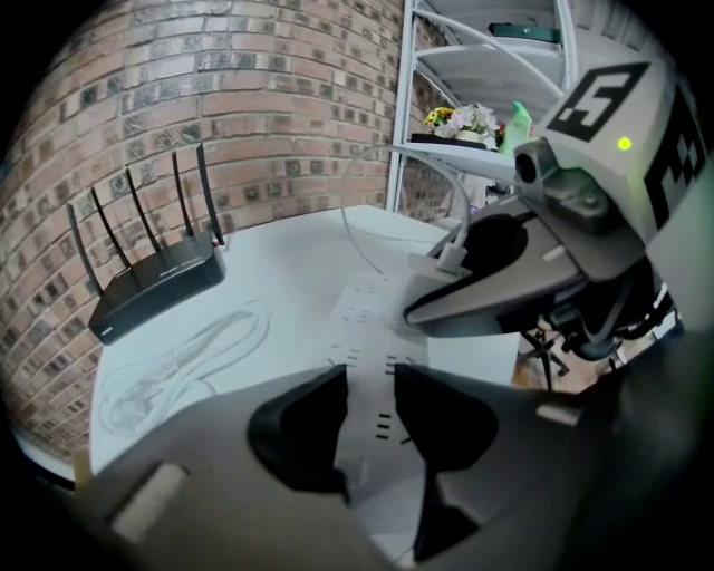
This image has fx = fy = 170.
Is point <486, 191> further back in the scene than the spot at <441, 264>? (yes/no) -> Yes
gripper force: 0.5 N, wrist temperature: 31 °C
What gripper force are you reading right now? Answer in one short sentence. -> My gripper force reads 0.5 N.
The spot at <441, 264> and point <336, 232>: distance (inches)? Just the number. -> 12.7
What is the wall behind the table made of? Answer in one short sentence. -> The wall is made of brick.
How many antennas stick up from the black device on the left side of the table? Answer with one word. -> Five
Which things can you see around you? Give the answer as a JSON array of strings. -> ["router", "power strip", "white cable", "table", "shelf", "flowers", "green bottle", "gripper"]
